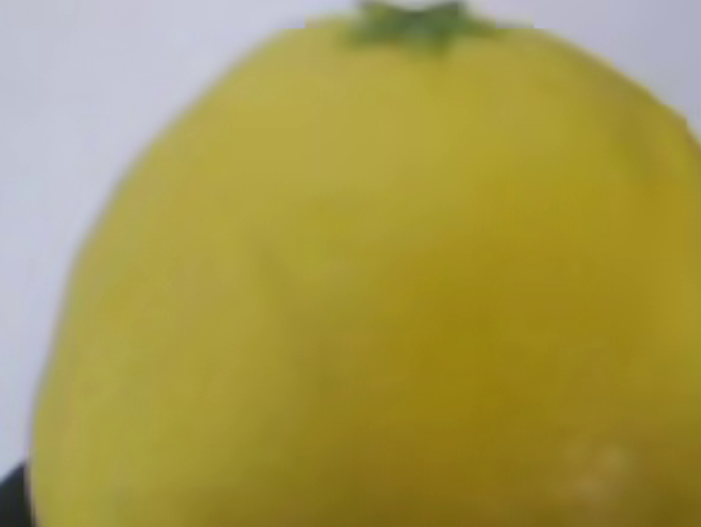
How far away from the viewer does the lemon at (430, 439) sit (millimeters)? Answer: Approximately 68 mm.
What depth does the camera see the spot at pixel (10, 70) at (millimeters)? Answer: Approximately 211 mm.
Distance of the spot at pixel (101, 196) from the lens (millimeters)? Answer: Approximately 217 mm.
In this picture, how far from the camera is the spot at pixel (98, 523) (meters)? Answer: Approximately 0.079 m.
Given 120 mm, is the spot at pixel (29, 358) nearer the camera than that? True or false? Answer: False.
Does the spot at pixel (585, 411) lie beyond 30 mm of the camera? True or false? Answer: True.
